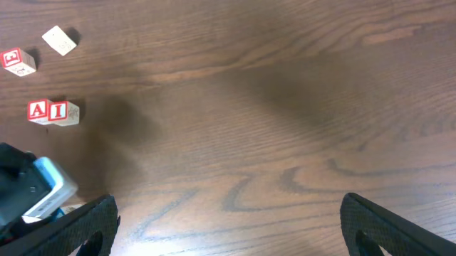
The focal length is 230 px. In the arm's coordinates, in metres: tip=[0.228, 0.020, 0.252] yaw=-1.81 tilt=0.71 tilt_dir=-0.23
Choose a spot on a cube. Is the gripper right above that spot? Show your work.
Cube: pixel (64, 110)
Going straight down, the gripper lands at: (228, 198)
Offset right in the image ≈ -0.250 m
Offset up in the image ≈ 0.127 m
Image right, in the arm's axes = (cos(yaw), sin(yaw)) = (cos(-1.81), sin(-1.81)) = (-0.237, -0.972)
Image up, in the arm's axes = (-sin(yaw), cos(yaw)) = (0.972, -0.237)
Move = offset right × image right + offset up × image up = -0.250 × (-0.237, -0.972) + 0.127 × (0.972, -0.237) = (0.183, 0.213) m
Goal = tip + move = (0.228, 0.020) + (0.183, 0.213) = (0.411, 0.233) m
Distance to move = √(0.183² + 0.213²) = 0.281 m
Lined up (within 0.02 m)? 0.281 ≥ 0.02, so no
